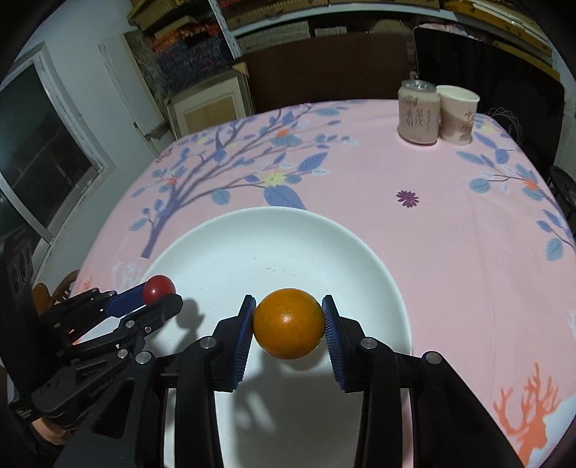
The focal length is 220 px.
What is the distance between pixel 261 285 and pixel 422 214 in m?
0.178

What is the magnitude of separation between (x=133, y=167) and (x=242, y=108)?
0.782m

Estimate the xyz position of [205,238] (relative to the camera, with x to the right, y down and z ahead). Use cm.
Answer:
(-8.7, -0.7, 22.0)

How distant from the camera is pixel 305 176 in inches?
11.04

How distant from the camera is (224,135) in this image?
1.450 ft

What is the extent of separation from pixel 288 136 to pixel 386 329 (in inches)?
13.45

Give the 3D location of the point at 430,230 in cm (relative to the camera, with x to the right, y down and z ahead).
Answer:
(13.9, -1.5, 18.8)

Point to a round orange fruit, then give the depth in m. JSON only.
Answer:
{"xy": [288, 324], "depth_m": 0.099}

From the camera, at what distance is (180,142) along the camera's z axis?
1.697 feet

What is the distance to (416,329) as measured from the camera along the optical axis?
0.471ft

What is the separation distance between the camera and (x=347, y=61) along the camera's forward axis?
754mm

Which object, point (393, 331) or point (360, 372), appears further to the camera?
point (393, 331)

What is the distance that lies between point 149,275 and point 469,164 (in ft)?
1.397

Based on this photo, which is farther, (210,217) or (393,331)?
(210,217)

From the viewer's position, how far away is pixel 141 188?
16.42 inches

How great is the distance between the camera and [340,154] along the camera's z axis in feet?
0.948

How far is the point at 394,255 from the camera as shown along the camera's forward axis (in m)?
0.186

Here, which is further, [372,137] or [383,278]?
[372,137]
